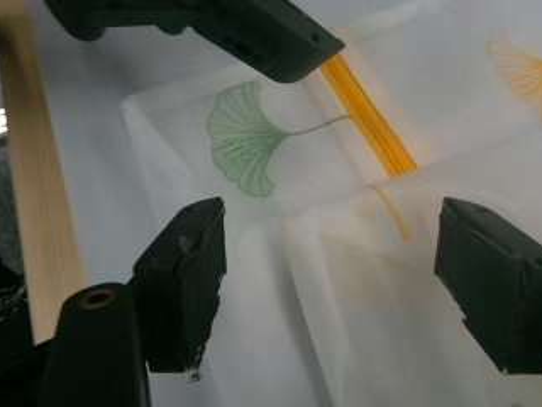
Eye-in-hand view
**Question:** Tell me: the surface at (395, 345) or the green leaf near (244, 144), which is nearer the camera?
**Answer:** The surface at (395, 345)

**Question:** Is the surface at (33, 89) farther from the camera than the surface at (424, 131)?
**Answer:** Yes

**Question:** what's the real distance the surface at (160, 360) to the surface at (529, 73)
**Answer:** 18.7 cm

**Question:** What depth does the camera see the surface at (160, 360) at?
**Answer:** 7.1 cm

